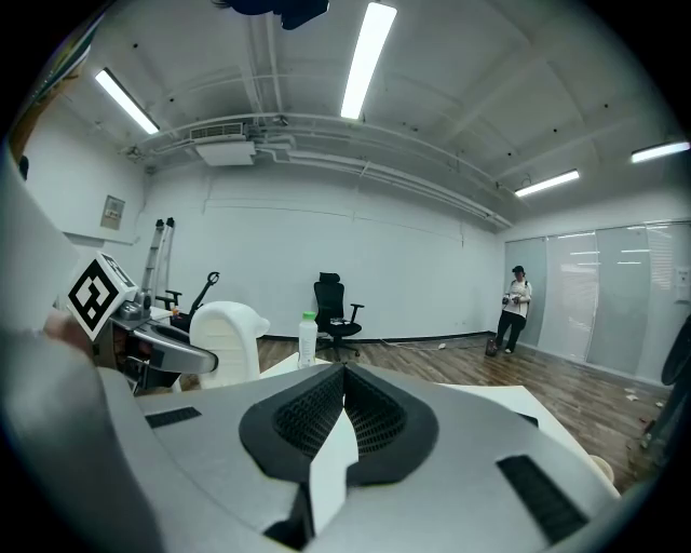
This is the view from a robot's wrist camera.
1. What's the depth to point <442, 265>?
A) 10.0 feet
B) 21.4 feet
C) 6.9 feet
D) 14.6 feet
A
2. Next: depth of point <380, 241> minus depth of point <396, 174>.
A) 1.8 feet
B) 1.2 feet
A
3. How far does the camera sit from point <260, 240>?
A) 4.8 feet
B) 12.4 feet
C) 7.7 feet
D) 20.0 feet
C
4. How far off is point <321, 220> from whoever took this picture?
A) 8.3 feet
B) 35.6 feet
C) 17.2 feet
A
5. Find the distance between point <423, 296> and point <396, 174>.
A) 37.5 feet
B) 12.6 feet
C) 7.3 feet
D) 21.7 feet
C
